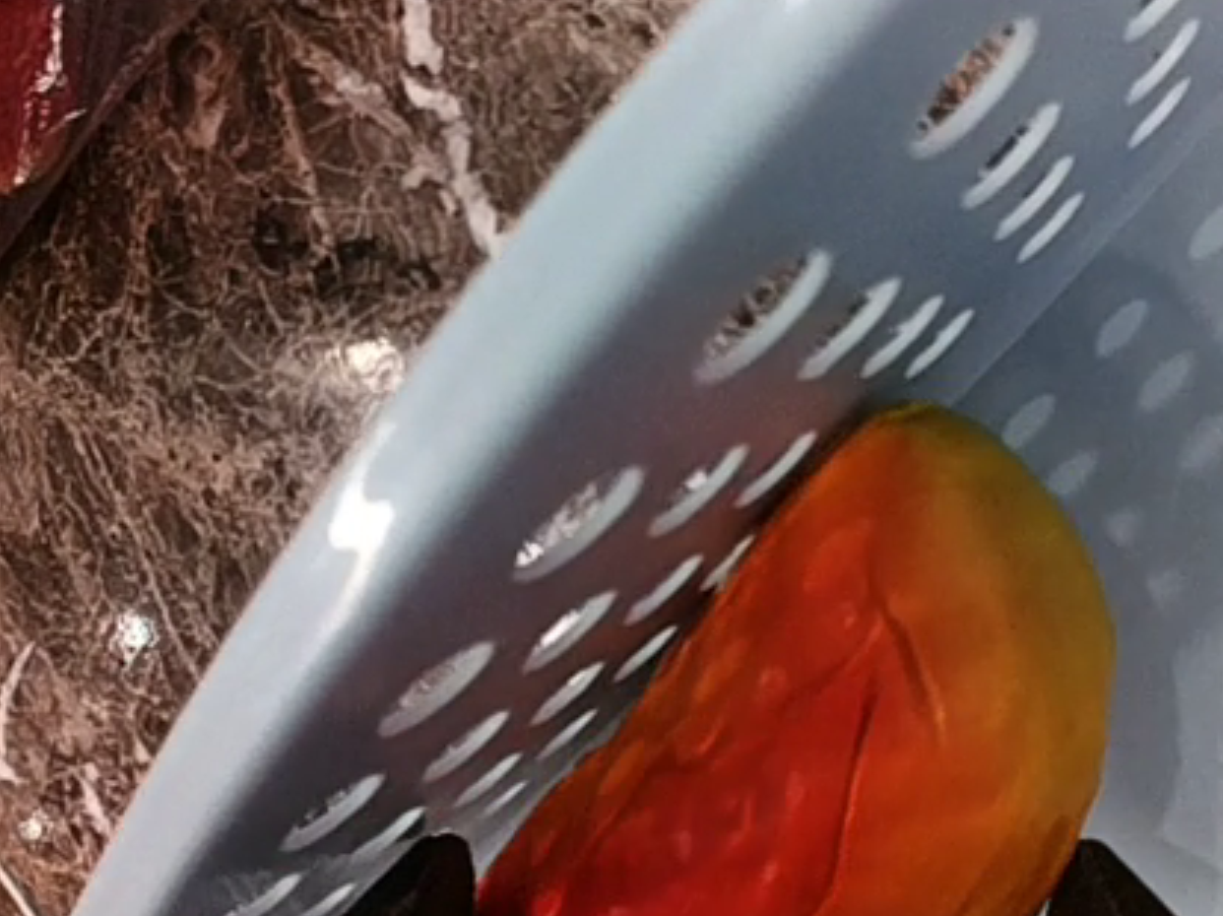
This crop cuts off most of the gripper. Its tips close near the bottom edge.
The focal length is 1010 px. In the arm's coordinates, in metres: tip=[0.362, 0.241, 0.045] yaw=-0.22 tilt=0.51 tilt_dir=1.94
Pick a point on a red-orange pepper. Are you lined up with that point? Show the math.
Red-orange pepper: pixel (846, 796)
Where the gripper would land: (762, 897)
Offset right in the image ≈ 0.012 m
Offset up in the image ≈ 0.020 m
Image right, in the arm's axes = (cos(yaw), sin(yaw)) = (cos(-0.22), sin(-0.22)) = (0.976, -0.218)
Image up, in the arm's axes = (-sin(yaw), cos(yaw)) = (0.218, 0.976)
Move = offset right × image right + offset up × image up = 0.012 × (0.976, -0.218) + 0.020 × (0.218, 0.976) = (0.016, 0.017) m
Target = tip + move = (0.362, 0.241) + (0.016, 0.017) = (0.378, 0.258) m
Length of the move = √(0.016² + 0.017²) = 0.023 m
Lined up (within 0.02 m)? 0.023 ≥ 0.02, so no
